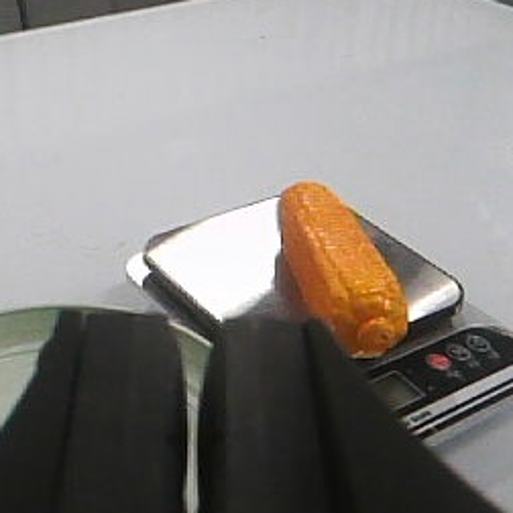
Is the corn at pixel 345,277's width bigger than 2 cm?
Yes.

